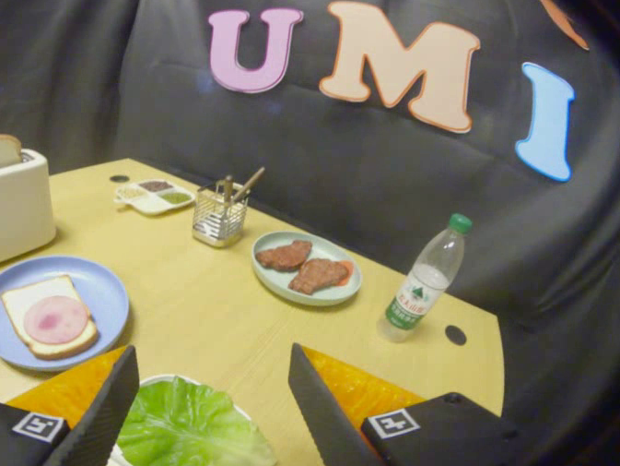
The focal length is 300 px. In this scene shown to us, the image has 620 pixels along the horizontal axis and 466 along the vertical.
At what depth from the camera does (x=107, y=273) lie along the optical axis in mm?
342

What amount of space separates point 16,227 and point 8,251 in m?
0.048

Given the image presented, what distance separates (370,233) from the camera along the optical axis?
2.430 ft

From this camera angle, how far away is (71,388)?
0.231 ft

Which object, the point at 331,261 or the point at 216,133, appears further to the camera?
the point at 216,133

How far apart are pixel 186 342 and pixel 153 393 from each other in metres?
0.106

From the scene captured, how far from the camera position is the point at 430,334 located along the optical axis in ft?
1.560

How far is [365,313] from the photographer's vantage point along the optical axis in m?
0.491

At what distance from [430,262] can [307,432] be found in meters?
0.278

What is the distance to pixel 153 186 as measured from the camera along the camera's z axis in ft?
2.216

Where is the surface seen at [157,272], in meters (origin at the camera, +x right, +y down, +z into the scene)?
(-0.241, 0.075, 0.438)

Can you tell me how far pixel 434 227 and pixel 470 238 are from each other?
9.5 cm

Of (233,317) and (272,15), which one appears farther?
(272,15)

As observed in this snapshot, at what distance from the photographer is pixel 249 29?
63.2 centimetres

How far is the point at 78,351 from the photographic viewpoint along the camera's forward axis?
0.239 m

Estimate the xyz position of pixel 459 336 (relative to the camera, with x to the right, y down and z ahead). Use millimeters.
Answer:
(294, 209, 485)

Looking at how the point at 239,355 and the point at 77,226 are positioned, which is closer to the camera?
the point at 239,355

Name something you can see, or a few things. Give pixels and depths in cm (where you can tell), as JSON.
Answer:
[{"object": "leafy greens", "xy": [187, 431]}, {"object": "blue plate", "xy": [103, 288], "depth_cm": 33.6}, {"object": "bread", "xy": [49, 317], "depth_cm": 24.5}]
